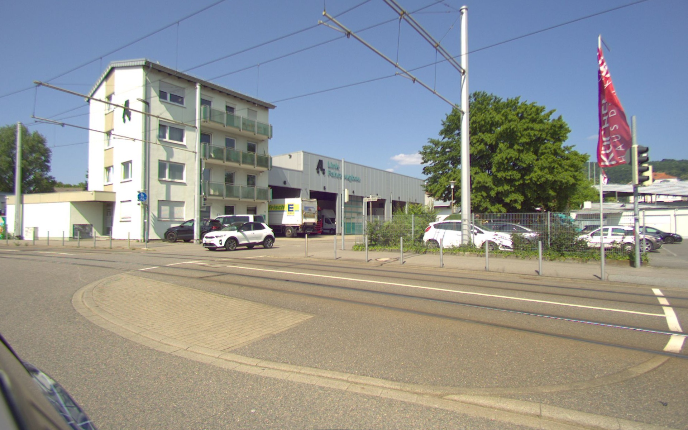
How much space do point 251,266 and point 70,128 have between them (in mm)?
11692

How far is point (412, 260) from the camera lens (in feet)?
43.2

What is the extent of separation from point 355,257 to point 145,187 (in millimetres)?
17198

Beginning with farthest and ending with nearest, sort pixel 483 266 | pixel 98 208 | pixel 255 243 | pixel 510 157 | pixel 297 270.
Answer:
1. pixel 98 208
2. pixel 510 157
3. pixel 255 243
4. pixel 483 266
5. pixel 297 270

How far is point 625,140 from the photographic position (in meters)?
11.3

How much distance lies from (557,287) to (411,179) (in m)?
48.2

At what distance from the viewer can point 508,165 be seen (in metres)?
26.2

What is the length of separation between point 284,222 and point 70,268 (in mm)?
22653

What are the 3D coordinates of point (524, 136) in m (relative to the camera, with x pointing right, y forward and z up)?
(13.48, 25.89, 5.44)

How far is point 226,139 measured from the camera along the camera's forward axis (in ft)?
97.1

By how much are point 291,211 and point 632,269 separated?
26448 mm

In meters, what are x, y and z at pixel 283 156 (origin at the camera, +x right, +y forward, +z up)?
(-5.93, 38.40, 5.99)

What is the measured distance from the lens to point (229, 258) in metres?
14.8

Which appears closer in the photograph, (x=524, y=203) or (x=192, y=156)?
(x=192, y=156)

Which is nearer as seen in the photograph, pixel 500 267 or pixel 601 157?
pixel 500 267

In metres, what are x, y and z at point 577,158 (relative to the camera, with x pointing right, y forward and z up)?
(18.22, 27.26, 4.11)

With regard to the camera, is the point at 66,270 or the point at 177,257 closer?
the point at 66,270

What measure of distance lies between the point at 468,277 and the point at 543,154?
828 inches

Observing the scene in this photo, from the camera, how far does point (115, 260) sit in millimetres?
13709

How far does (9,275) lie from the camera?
9909 millimetres

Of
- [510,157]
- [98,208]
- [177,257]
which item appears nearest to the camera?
[177,257]

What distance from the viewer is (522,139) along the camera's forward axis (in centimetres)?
2575

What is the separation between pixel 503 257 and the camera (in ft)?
42.2
